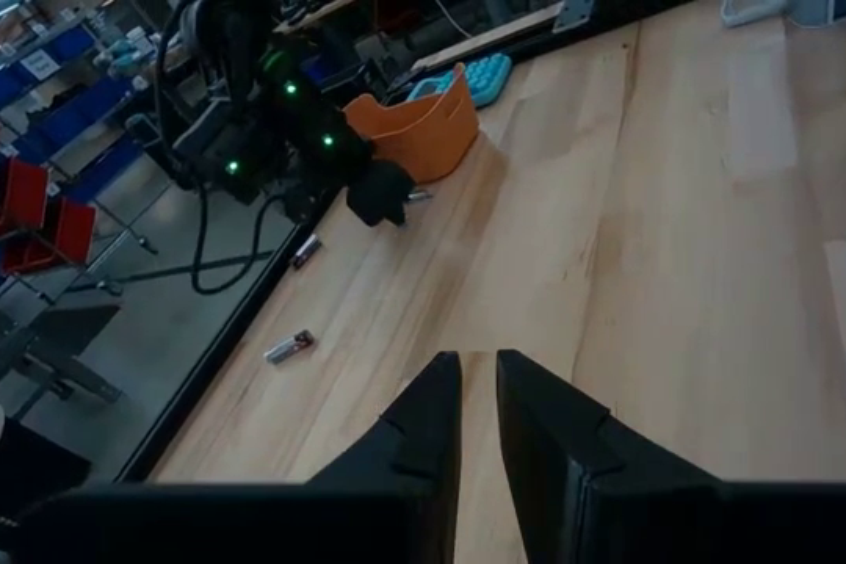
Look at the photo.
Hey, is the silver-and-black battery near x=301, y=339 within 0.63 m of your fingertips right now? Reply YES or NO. YES
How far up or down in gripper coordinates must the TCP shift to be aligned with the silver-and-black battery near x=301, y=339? 0.160 m down
